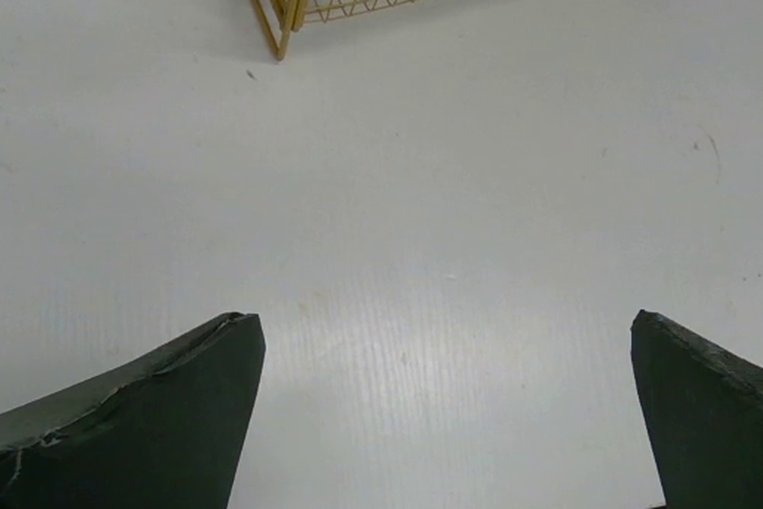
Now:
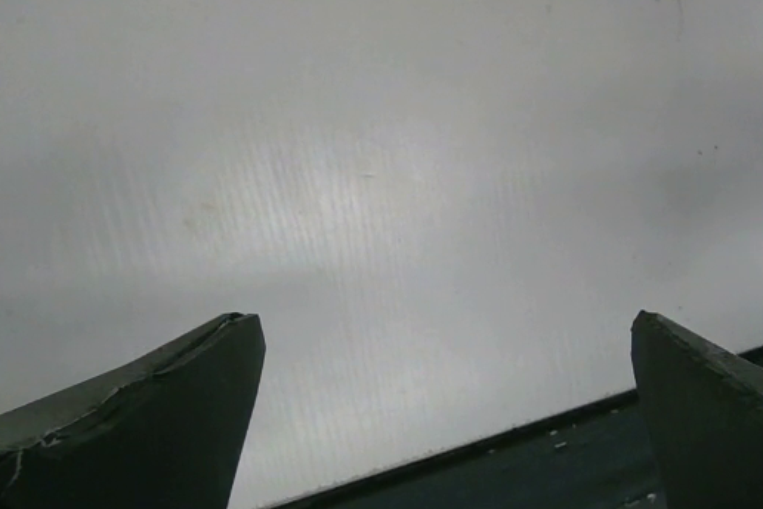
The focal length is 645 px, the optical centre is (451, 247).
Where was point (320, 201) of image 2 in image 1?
[409, 297]
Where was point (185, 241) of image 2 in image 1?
[298, 322]
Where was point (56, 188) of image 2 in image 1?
[205, 271]
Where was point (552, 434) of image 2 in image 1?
out of view
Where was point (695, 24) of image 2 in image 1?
[731, 169]
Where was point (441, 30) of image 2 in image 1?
[514, 166]
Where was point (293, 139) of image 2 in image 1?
[391, 245]
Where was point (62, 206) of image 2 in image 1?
[208, 285]
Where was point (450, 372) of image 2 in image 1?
[516, 462]
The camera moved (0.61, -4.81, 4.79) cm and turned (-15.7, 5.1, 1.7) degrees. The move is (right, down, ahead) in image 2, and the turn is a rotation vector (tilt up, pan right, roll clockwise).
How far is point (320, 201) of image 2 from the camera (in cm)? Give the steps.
Match in image 1: (409, 297)
Lens distortion: small
With the camera's turn undone = (409, 297) rotated by (15.7, -5.1, -1.7) degrees = (348, 120)
Shift in y = 120 - 201 = -81 px
Pixels from centre = 120 - 247 = -127 px
Depth = (focal length * move down - pixels from centre * move ahead) / shift = (645 * (-4.81) - (-127) * 4.79) / (-81) = (-3102.45 - (-608.33)) / (-81) = -2494.12 / (-81) = 30.8 cm
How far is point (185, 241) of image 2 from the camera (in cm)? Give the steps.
Match in image 1: (298, 322)
Lens distortion: small
With the camera's turn undone = (298, 322) rotated by (15.7, -5.1, -1.7) degrees = (234, 149)
Shift in y = 149 - 241 = -92 px
Pixels from centre = 149 - 247 = -98 px
Depth = (focal length * move down - pixels from centre * move ahead) / shift = (645 * (-4.81) - (-98) * 4.79) / (-92) = (-3102.45 - (-469.42)) / (-92) = -2633.03 / (-92) = 28.6 cm
